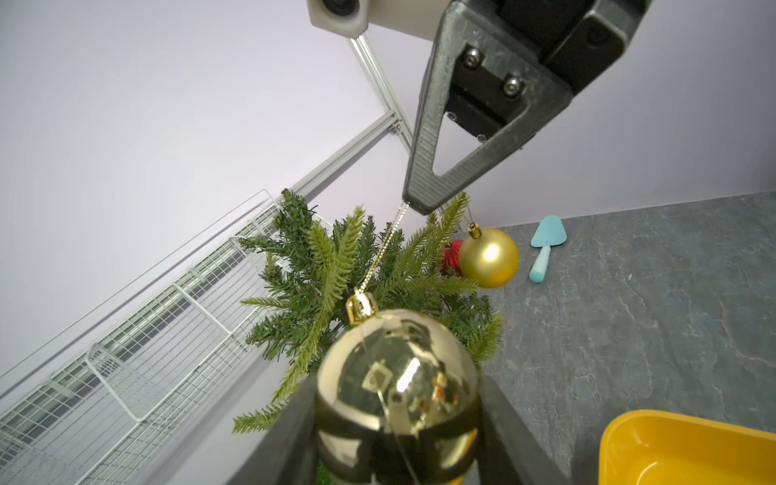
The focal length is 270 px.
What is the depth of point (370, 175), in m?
0.755
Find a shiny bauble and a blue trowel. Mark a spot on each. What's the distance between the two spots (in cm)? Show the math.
Shiny bauble: at (489, 258), depth ≈ 26.0 cm
Blue trowel: at (551, 233), depth ≈ 62.0 cm
Difference in the image plane ≈ 27.2 cm
Depth difference = 62.0 - 26.0 = 36.0 cm
Distance = sqrt(difference in the image plane^2 + depth difference^2) = sqrt(27.2^2 + 36.0^2) = 45.1 cm
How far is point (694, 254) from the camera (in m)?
0.423
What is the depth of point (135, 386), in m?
0.421
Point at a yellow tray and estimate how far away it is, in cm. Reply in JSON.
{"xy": [667, 448], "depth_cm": 27.0}
